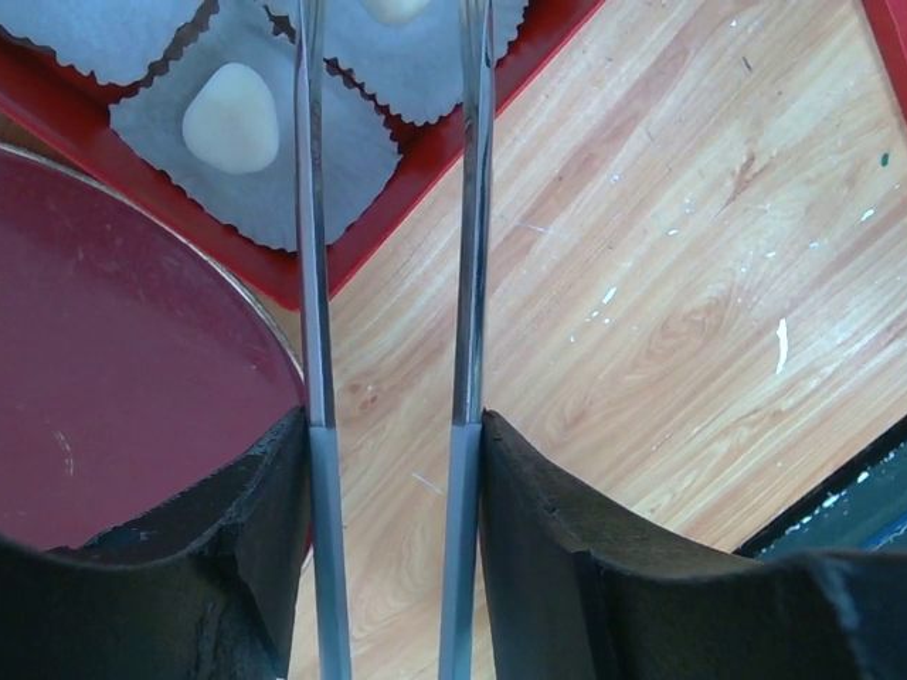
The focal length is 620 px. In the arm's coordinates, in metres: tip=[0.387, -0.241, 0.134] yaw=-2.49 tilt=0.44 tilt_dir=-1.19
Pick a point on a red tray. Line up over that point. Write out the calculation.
Red tray: at (41, 92)
Going straight down, the gripper lands at: (360, 257)
Gap right in the image ~ -0.095 m
Gap up in the image ~ 0.067 m
Image right, in the arm's axes = (cos(yaw), sin(yaw)) = (cos(-2.49), sin(-2.49)) = (-0.795, -0.606)
Image up, in the arm's axes = (-sin(yaw), cos(yaw)) = (0.606, -0.795)
Move = gap right * image right + gap up * image up = -0.095 * (-0.795, -0.606) + 0.067 * (0.606, -0.795) = (0.116, 0.004) m
New position = tip + move = (0.387, -0.241) + (0.116, 0.004) = (0.503, -0.237) m
Distance to move = sqrt(0.116**2 + 0.004**2) = 0.116 m
Lined up before the move (within 0.02 m)? 0.116 >= 0.02, so no
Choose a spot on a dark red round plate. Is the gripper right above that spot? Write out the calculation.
Dark red round plate: at (41, 369)
Going straight down, the gripper lands at: (360, 257)
Gap right in the image ~ -0.134 m
Gap up in the image ~ -0.044 m
Image right, in the arm's axes = (cos(yaw), sin(yaw)) = (cos(-2.49), sin(-2.49)) = (-0.795, -0.606)
Image up, in the arm's axes = (-sin(yaw), cos(yaw)) = (0.606, -0.795)
Move = gap right * image right + gap up * image up = -0.134 * (-0.795, -0.606) + (-0.044) * (0.606, -0.795) = (0.080, 0.116) m
New position = tip + move = (0.387, -0.241) + (0.080, 0.116) = (0.467, -0.125) m
Distance to move = sqrt(0.080**2 + 0.116**2) = 0.141 m
Lined up (within 0.02 m)? 0.141 >= 0.02, so no
